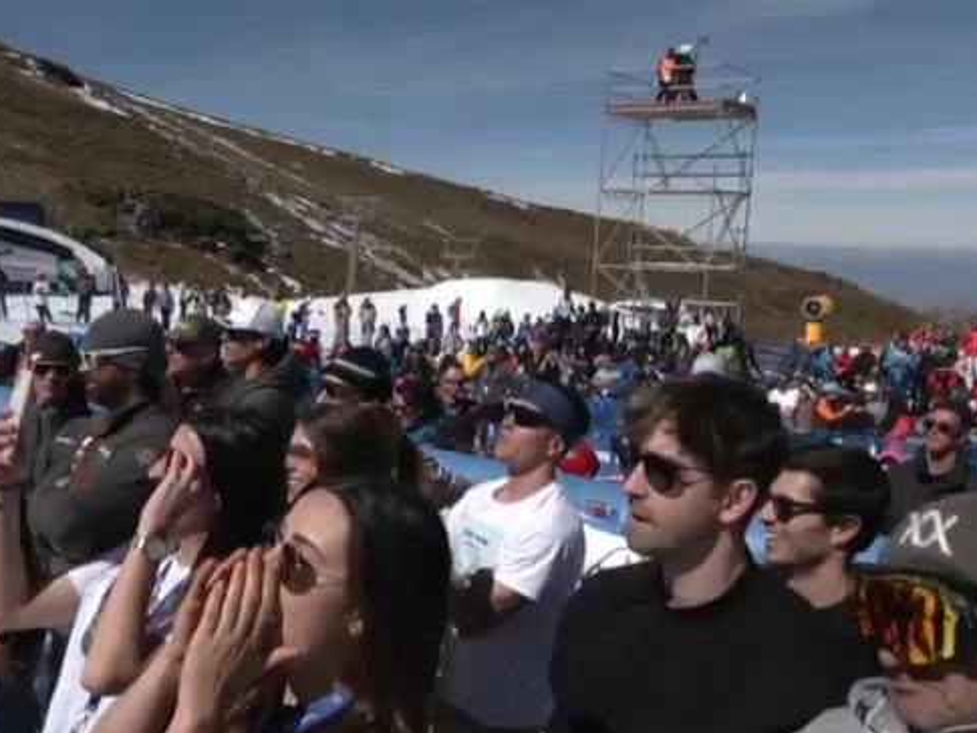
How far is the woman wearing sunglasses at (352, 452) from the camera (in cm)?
357.4
